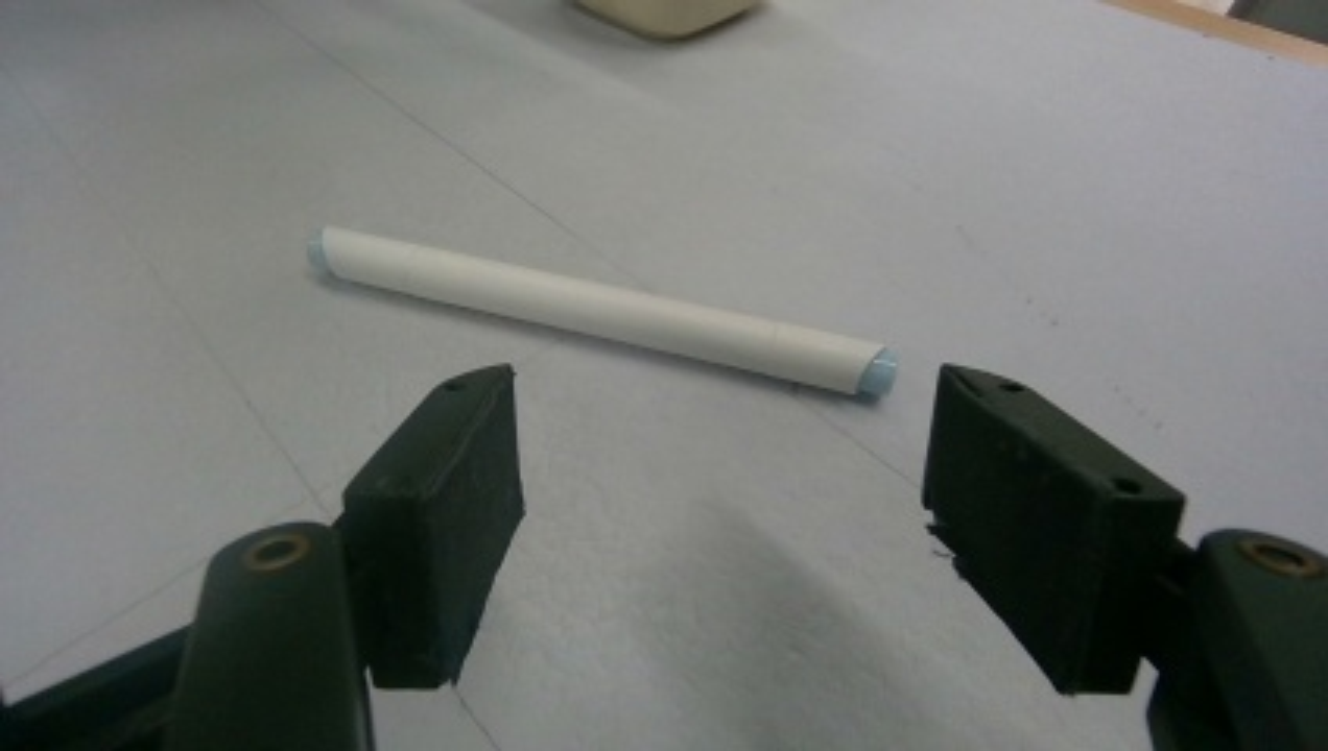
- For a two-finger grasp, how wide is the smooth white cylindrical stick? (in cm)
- 1.2 cm
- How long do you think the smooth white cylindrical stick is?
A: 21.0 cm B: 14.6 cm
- B
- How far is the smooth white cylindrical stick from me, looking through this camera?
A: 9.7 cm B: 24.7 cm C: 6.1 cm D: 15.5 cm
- D
